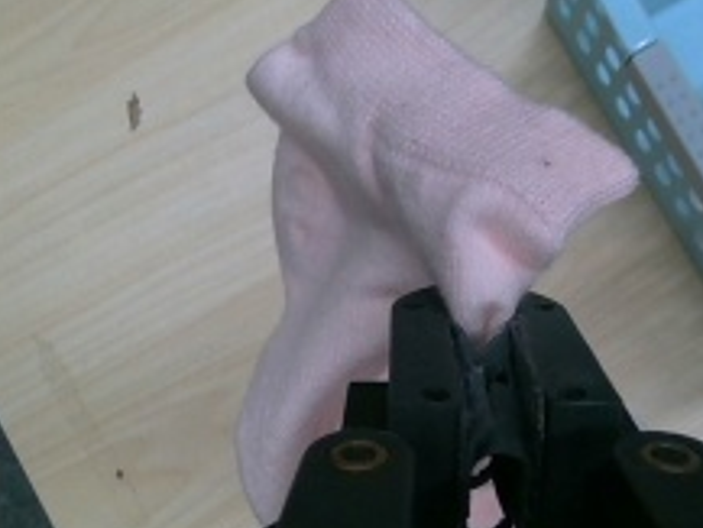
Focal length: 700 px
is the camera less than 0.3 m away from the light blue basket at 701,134 Yes
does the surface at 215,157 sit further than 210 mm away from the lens Yes
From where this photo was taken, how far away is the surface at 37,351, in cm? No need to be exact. Around 30 cm
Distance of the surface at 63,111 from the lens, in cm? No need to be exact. Around 31 cm
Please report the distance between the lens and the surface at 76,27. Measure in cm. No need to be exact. Around 32 cm
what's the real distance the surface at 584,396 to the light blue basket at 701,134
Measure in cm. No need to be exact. Around 15 cm
